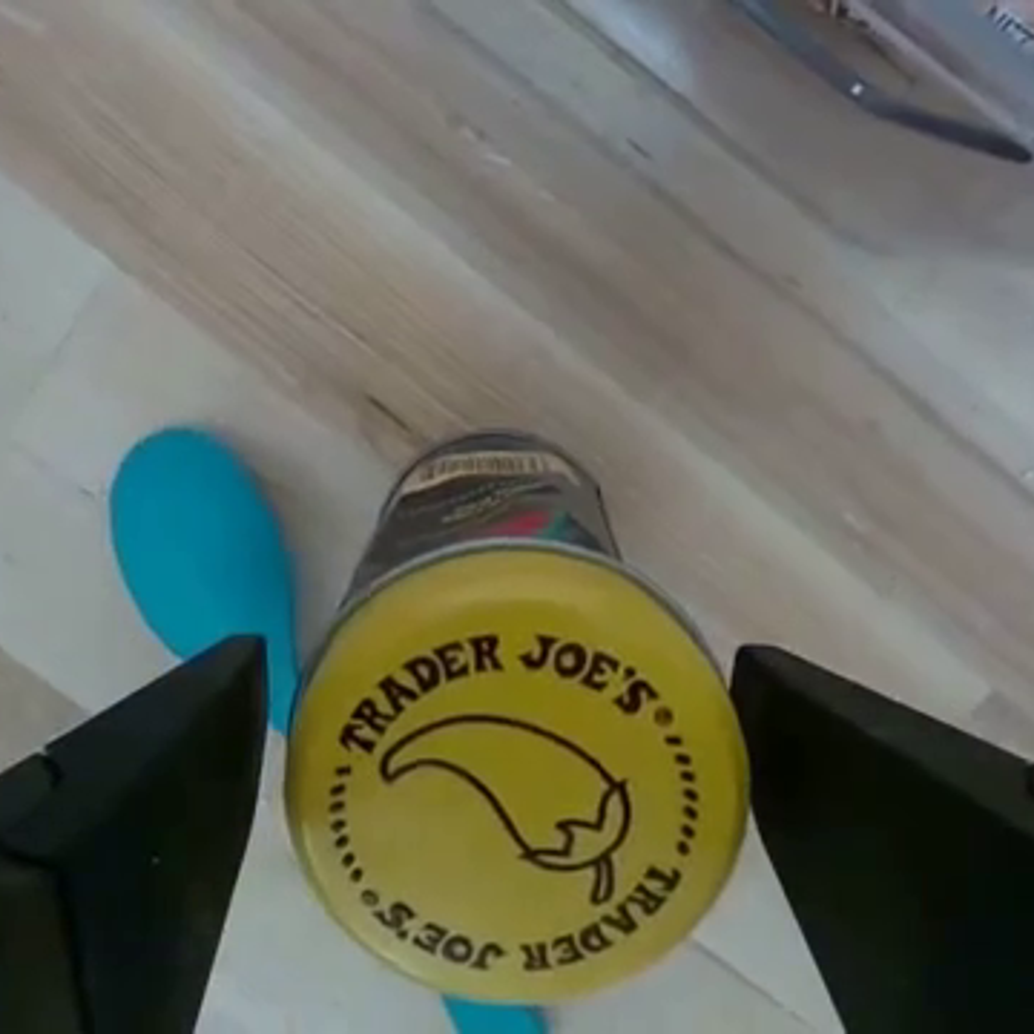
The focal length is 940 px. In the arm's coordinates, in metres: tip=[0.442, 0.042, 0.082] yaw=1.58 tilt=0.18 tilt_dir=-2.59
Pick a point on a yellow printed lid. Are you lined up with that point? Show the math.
Yellow printed lid: at (521, 774)
Where the gripper would land: (508, 681)
Offset right in the picture ≈ 0.001 m
Offset up in the picture ≈ 0.002 m
Picture right, in the arm's axes = (cos(yaw), sin(yaw)) = (cos(1.58), sin(1.58)) = (-0.009, 1.000)
Picture up, in the arm's axes = (-sin(yaw), cos(yaw)) = (-1.000, -0.009)
Move = offset right × picture right + offset up × picture up = 0.001 × (-0.009, 1.000) + 0.002 × (-1.000, -0.009) = (-0.002, 0.001) m
Target = tip + move = (0.442, 0.042) + (-0.002, 0.001) = (0.440, 0.043) m
Distance to move = √((-0.002)² + 0.001²) = 0.002 m
Lined up (within 0.02 m)? 0.002 < 0.02, so yes
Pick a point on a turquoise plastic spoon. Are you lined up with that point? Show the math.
Turquoise plastic spoon: at (202, 561)
Where the gripper would land: (508, 681)
Offset right in the picture ≈ -0.062 m
Offset up in the picture ≈ -0.007 m (measured in the arm's xy plane; from this camera angle, the point appears above the landing spot)
Picture right, in the arm's axes = (cos(yaw), sin(yaw)) = (cos(1.58), sin(1.58)) = (-0.009, 1.000)
Picture up, in the arm's axes = (-sin(yaw), cos(yaw)) = (-1.000, -0.009)
Move = offset right × picture right + offset up × picture up = -0.062 × (-0.009, 1.000) + (-0.007) × (-1.000, -0.009) = (0.008, -0.062) m
Target = tip + move = (0.442, 0.042) + (0.008, -0.062) = (0.450, -0.020) m
Distance to move = √(0.008² + (-0.062)²) = 0.063 m
Lined up (within 0.02 m)? 0.063 ≥ 0.02, so no
